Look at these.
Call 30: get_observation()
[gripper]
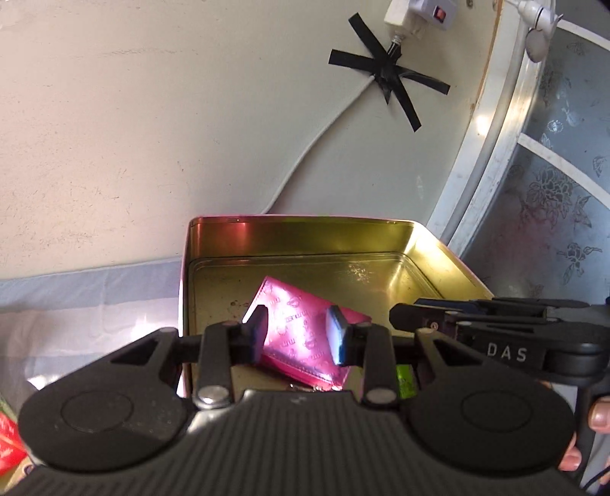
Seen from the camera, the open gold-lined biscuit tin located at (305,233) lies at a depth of 332 mm.
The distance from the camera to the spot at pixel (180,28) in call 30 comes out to 177 mm.
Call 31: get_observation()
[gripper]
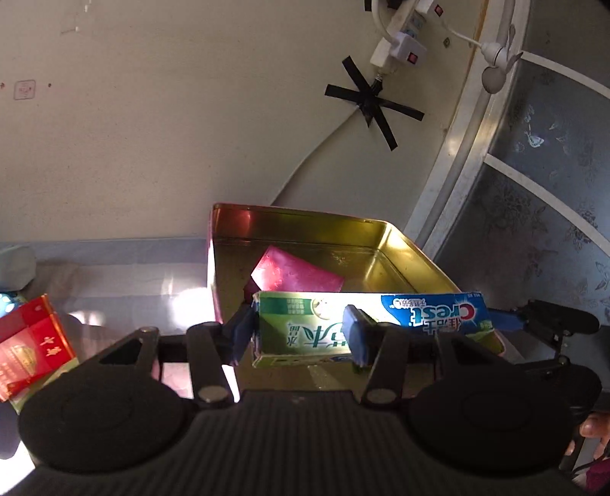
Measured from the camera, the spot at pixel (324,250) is 461 mm away.
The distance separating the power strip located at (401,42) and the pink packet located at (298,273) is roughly 337 mm.
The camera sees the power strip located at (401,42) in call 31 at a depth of 294 mm.
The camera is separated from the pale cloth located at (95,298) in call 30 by 237 mm.
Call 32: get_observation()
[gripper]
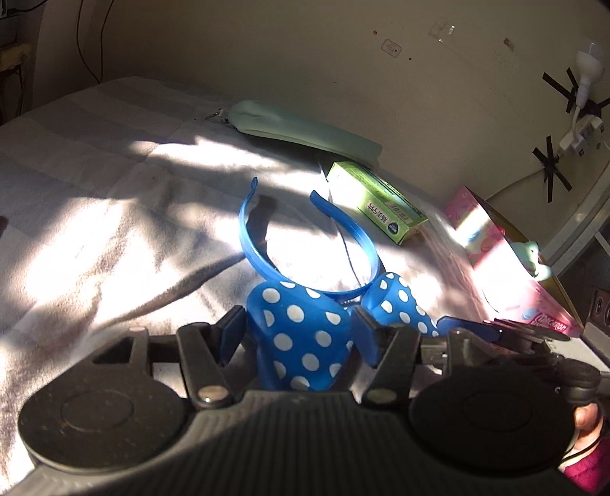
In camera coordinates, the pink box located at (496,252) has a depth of 342 mm.
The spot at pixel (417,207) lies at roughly 450 mm from the camera.
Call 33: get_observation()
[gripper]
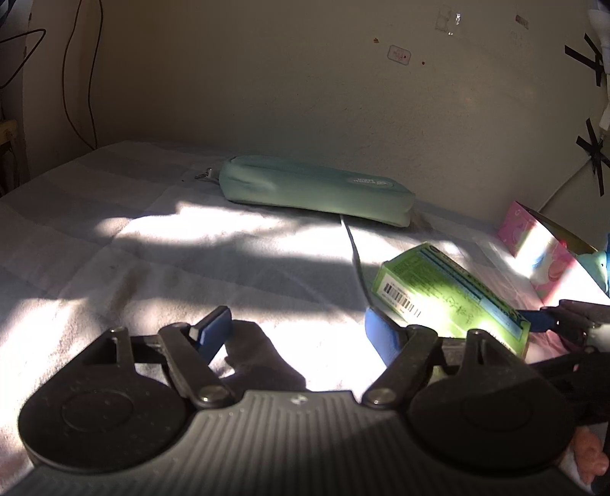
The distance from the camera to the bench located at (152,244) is 195 mm.
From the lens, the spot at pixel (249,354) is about 141 mm away.
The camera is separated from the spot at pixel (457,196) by 432 mm.
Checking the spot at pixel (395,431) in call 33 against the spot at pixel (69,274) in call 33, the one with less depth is the spot at pixel (395,431) in call 33.
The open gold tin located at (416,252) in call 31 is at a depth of 411 mm.
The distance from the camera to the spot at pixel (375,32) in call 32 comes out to 362 mm.
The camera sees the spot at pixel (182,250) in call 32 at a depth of 178 mm.
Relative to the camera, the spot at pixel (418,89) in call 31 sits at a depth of 432 mm.
